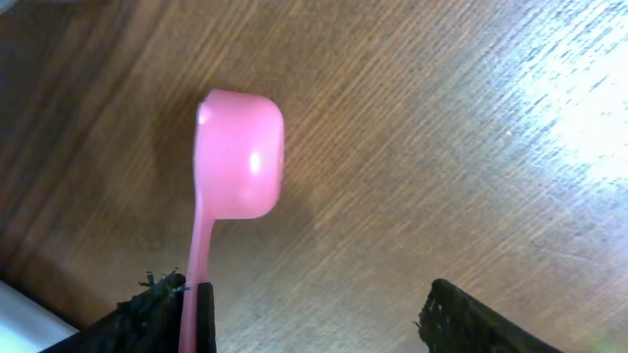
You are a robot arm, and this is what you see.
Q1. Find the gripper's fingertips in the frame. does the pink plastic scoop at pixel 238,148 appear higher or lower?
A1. higher

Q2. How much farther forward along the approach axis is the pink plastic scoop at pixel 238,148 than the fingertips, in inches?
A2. 1.5 inches

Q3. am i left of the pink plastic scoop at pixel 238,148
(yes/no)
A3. no

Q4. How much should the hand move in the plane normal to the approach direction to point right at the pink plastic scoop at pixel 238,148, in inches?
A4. 1.0 inches left / 1.3 inches up

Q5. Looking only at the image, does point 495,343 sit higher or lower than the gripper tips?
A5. lower

